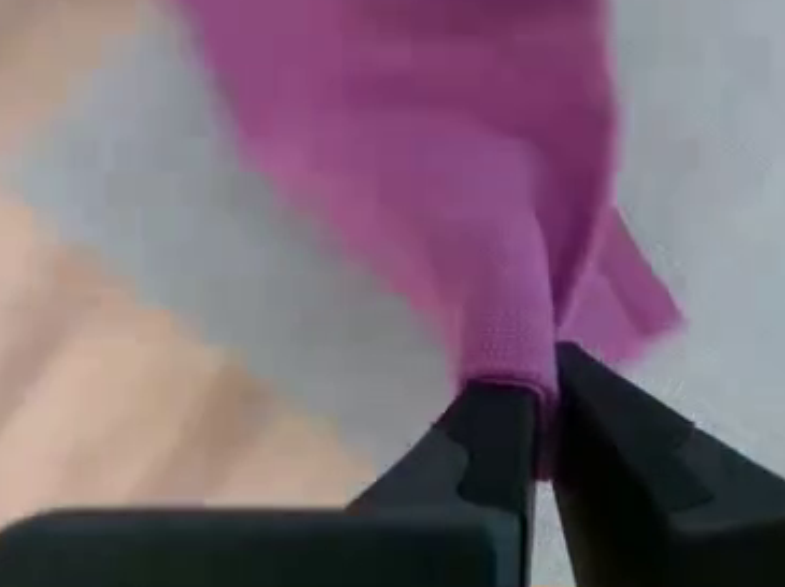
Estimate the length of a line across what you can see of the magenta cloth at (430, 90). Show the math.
Actual span ≈ 14.4 cm
Edge pixels: (263, 171), (604, 8)
Span in pixels = √((604 − 263)² + (171 − 8)²) = 378 px
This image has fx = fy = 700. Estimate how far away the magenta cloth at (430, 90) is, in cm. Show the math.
Distance = focal length × actual span ÷ span in pixels = 700 × 14.4 ÷ 378 = 26.7 cm
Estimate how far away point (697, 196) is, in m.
0.286
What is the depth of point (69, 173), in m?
0.233
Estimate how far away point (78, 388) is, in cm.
22.8
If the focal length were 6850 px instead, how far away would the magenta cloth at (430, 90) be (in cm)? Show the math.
Distance = focal length × actual span ÷ span in pixels = 6850 × 14.4 ÷ 378 = 261.0 cm
